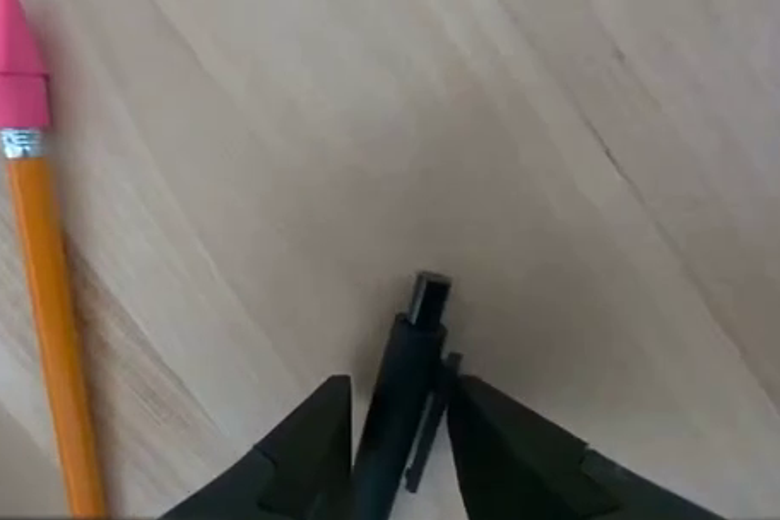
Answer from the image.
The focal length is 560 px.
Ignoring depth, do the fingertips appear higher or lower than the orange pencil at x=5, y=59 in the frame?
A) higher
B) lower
B

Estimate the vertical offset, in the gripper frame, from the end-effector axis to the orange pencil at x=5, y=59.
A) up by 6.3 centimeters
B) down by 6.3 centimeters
A

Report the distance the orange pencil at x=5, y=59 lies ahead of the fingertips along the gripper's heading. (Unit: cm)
1.7 centimeters.

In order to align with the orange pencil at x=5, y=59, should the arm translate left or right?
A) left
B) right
A

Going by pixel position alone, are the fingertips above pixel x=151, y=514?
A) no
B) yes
B

